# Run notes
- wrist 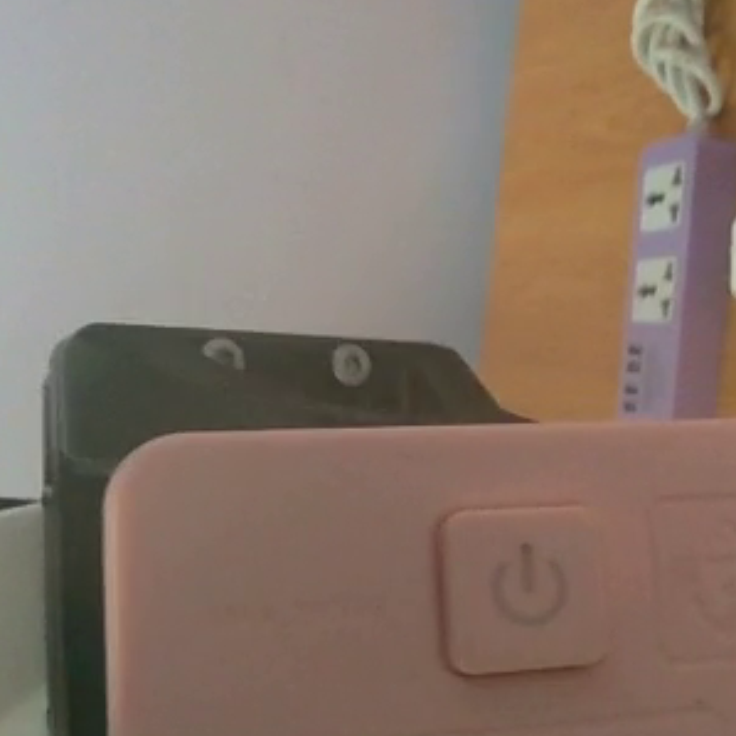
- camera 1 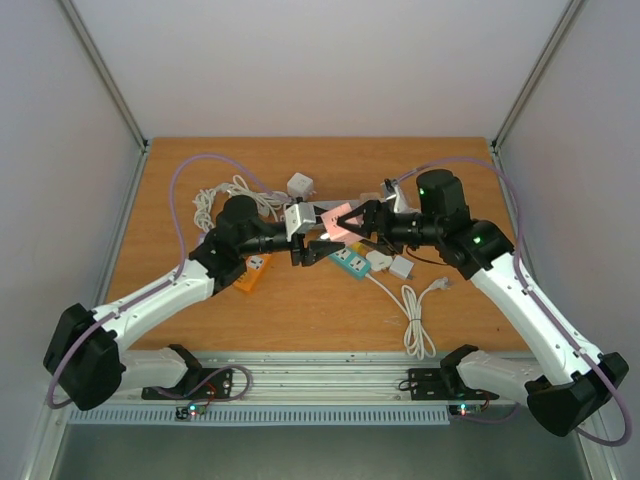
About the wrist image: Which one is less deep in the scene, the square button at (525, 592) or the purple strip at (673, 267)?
square button
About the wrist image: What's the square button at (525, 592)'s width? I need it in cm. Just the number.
1.2
